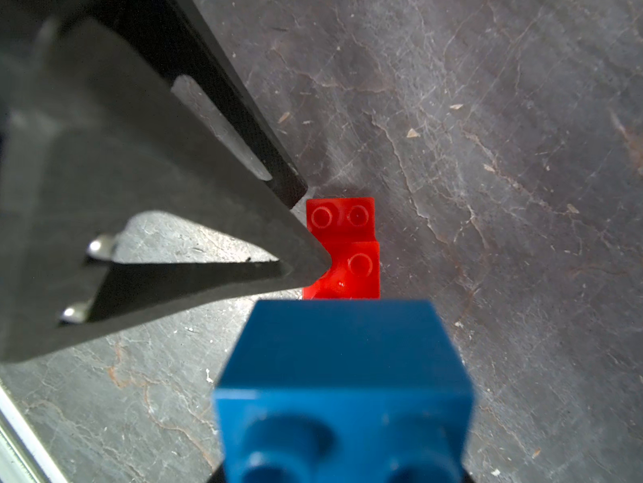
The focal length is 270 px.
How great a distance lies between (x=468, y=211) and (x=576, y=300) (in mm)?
74

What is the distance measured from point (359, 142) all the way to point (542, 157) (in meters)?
0.09

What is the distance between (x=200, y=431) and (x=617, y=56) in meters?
0.29

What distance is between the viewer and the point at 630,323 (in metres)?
0.13

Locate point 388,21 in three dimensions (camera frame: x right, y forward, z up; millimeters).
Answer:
(33, 128, 100)

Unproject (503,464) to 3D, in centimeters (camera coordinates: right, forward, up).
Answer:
(10.6, 15.3, -12.0)

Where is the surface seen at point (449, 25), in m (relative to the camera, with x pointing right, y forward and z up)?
(0.062, 0.125, 0.098)

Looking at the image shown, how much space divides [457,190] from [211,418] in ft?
0.61

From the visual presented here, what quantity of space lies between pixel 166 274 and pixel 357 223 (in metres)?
0.08

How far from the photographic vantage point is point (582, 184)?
0.13 m

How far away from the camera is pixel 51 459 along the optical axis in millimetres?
184

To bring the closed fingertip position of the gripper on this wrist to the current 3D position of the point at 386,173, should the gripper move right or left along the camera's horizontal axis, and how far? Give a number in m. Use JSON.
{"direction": "right", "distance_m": 0.027}

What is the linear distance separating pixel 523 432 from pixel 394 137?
170mm

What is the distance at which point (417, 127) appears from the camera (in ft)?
0.43

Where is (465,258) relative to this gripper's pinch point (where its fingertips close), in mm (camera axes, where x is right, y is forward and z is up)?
(70, 43, 40)

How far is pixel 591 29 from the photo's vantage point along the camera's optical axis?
4.65 inches

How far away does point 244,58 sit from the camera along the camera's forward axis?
13.7cm

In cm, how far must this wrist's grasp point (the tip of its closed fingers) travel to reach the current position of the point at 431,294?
7.4

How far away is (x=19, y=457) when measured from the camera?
0.614 ft

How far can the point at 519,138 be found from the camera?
128 millimetres

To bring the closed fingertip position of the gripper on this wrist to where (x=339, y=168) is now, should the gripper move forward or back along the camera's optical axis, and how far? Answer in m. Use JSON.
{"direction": "forward", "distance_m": 0.043}

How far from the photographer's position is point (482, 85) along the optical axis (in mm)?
127
